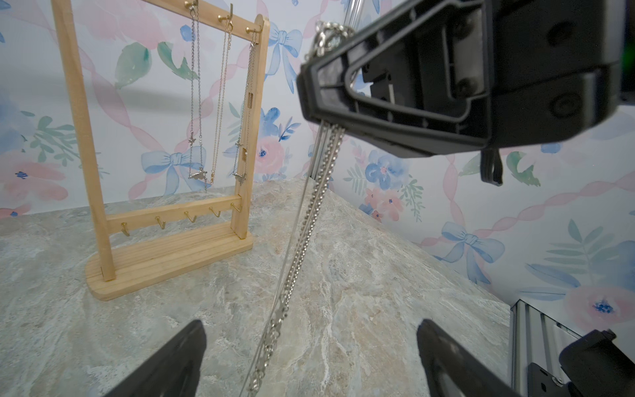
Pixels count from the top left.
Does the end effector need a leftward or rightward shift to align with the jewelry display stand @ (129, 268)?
Left.
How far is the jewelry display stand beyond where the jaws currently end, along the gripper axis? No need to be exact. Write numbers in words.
Eight inches.
